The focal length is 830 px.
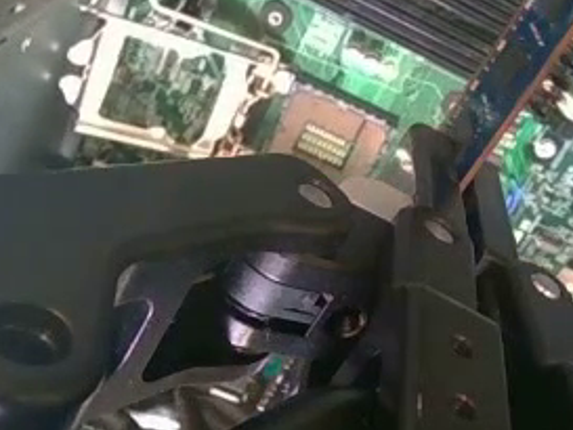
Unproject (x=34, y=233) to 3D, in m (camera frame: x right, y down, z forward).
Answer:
(-0.024, 0.002, 0.086)

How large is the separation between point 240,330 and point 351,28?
0.209m

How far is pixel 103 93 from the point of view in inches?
12.52

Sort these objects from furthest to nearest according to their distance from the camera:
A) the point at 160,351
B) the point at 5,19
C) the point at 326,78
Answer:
the point at 326,78 > the point at 5,19 > the point at 160,351

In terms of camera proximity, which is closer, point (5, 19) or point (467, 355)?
point (467, 355)

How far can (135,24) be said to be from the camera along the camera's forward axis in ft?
0.948

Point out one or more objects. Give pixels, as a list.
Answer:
- ram (557,17)

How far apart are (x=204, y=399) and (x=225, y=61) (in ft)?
0.416

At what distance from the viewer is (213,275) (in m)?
0.108

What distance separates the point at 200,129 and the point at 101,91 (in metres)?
0.042

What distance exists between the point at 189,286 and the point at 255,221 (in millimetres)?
12

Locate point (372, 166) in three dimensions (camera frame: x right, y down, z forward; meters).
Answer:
(0.034, -0.019, 0.326)

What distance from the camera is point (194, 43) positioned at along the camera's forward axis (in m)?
0.297

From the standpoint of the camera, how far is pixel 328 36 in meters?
0.306

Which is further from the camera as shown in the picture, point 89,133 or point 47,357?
point 89,133

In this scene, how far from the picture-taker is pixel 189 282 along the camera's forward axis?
0.100 m

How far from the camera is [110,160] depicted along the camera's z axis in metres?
0.344

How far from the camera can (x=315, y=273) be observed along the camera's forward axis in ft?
0.373
